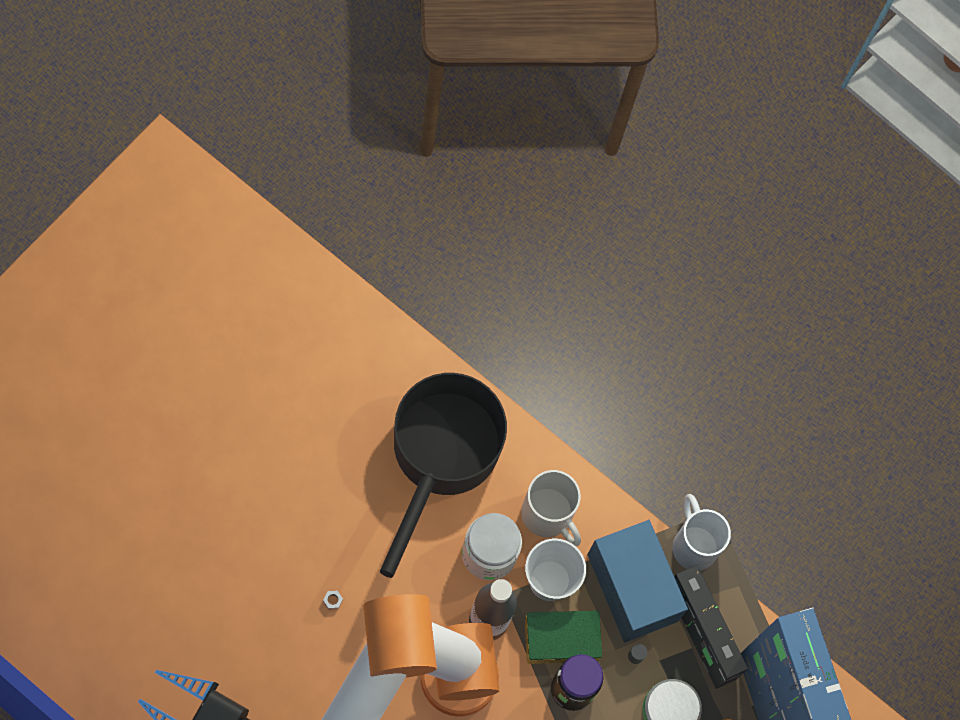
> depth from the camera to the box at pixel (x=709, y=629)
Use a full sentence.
The box at pixel (x=709, y=629) is at a depth of 10.6 ft.
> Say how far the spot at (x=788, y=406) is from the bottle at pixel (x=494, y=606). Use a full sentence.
The distance from the spot at (x=788, y=406) to the bottle at pixel (x=494, y=606) is 4.5 ft.
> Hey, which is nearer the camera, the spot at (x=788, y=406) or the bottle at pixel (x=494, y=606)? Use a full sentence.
In this photo, of the spot at (x=788, y=406) and the bottle at pixel (x=494, y=606), the one closer to the camera is the bottle at pixel (x=494, y=606).
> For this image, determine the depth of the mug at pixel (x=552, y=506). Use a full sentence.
Looking through the camera, the mug at pixel (x=552, y=506) is about 11.0 ft away.
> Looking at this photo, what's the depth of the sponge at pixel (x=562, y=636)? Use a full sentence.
Measured from the camera, the sponge at pixel (x=562, y=636) is 10.7 ft away.
